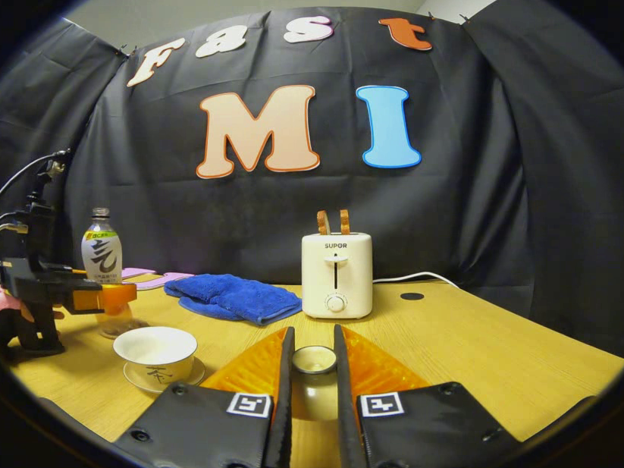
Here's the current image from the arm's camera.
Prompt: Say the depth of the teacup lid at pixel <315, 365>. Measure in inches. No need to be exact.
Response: approx. 4 inches

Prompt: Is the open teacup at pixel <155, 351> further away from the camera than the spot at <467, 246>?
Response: no

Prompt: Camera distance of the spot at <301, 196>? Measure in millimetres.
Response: approx. 725 millimetres

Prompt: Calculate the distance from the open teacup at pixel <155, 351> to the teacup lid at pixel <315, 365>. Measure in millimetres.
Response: approx. 190 millimetres

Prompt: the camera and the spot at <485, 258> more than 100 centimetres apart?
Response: no

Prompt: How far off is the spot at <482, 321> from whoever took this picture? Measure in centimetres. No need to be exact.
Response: approx. 34 centimetres

